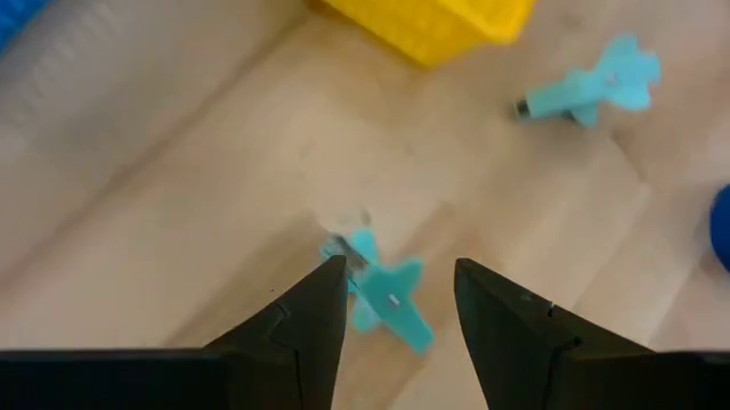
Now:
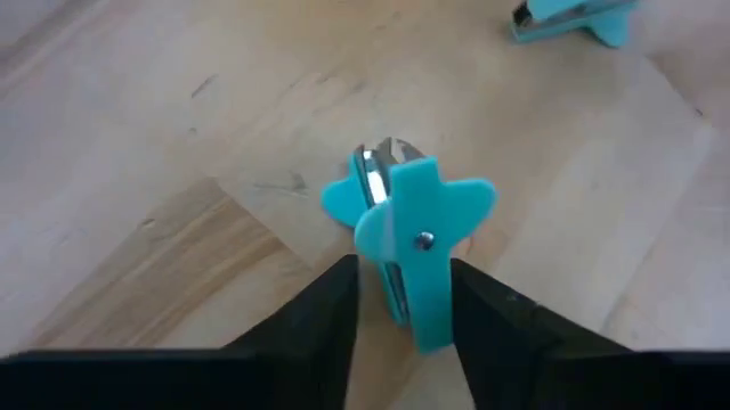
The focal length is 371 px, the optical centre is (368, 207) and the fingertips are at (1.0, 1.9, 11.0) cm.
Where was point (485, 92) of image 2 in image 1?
[494, 158]
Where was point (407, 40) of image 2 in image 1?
[443, 122]
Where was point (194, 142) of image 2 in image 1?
[300, 185]
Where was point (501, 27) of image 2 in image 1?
[508, 113]
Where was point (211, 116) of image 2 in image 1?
[311, 168]
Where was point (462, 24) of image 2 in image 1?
[481, 111]
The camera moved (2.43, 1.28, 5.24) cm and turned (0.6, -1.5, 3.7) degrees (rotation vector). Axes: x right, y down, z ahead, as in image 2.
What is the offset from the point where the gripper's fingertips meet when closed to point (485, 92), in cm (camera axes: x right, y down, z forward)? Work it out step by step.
Same point in image 1: (494, 158)
Lens distortion: small
Corrected for the turn = (494, 158) rotated by (-0.6, 1.5, -3.7) degrees = (501, 153)
Disparity in y = 153 − 92 = 61 px
Pixels from centre = 153 − 207 = -54 px
Depth = (focal length × move down − pixels from centre × move ahead) ÷ disparity = (371 × 1.28 − (-54) × 5.24) ÷ 61 = (474.88 − (-282.96)) ÷ 61 = 757.84 ÷ 61 = 12.4 cm
Right of the camera = (x − centre x) × depth ÷ focal length = (485 − 368) × 12.4 ÷ 371 = 3.9 cm
Down from the camera = (y − centre y) × depth ÷ focal length = (92 − 207) × 12.4 ÷ 371 = -3.8 cm
From the fingertips = (right, down, depth) − fingertips = (3.9, -3.8, 12.4) − (1.0, 1.9, 11.0) = (2.9, -5.7, 1.4) cm
Between the fingers? no
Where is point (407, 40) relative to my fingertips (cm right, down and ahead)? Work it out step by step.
Same point in image 1: (443, 122)
Lens distortion: small
Corrected for the turn = (443, 122) rotated by (-0.6, 1.5, -3.7) degrees = (447, 121)
Disparity in y = 121 − 40 = 81 px
Pixels from centre = 121 − 207 = -86 px
Depth = (focal length × move down − pixels from centre × move ahead) ÷ disparity = (371 × 1.28 − (-86) × 5.24) ÷ 81 = (474.88 − (-450.64)) ÷ 81 = 925.52 ÷ 81 = 11.4 cm
Right of the camera = (x − centre x) × depth ÷ focal length = (407 − 368) × 11.4 ÷ 371 = 1.2 cm
Down from the camera = (y − centre y) × depth ÷ focal length = (40 − 207) × 11.4 ÷ 371 = -5.1 cm
From the fingertips = (right, down, depth) − fingertips = (1.2, -5.1, 11.4) − (1.0, 1.9, 11.0) = (0.2, -7.0, 0.4) cm
Between the fingers? no
